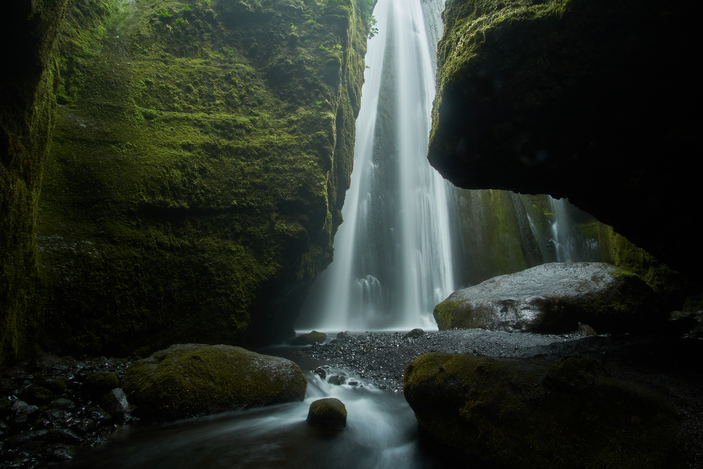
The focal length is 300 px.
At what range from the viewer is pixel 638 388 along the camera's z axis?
2.45 m

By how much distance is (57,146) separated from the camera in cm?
605

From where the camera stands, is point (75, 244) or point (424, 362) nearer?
point (424, 362)

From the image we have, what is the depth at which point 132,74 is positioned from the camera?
7.68 m

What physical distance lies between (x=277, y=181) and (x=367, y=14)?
43.1ft

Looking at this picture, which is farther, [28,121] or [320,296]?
[320,296]

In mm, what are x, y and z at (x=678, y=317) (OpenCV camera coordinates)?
(7148, 1819, 6633)

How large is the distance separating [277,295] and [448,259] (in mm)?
13804

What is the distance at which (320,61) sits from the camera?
1095cm

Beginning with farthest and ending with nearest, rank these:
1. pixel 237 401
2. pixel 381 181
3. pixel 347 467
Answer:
pixel 381 181
pixel 237 401
pixel 347 467

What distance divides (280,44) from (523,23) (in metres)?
9.90

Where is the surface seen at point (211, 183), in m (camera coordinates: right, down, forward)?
(-3.53, -1.30, 7.66)

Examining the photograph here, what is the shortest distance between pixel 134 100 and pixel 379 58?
2560 cm

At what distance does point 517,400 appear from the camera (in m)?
2.74

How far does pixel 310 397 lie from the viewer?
549 centimetres

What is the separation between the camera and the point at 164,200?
22.0 ft

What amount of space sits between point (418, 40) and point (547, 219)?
22431mm

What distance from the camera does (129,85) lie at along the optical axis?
748 cm

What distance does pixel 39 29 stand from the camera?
3.78 metres

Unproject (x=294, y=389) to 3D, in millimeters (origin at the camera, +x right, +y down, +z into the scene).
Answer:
(-995, 2706, 5285)

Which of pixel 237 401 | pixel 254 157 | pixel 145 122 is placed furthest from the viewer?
pixel 254 157

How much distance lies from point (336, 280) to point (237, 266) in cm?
1129

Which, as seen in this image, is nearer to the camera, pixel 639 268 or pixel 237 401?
pixel 237 401
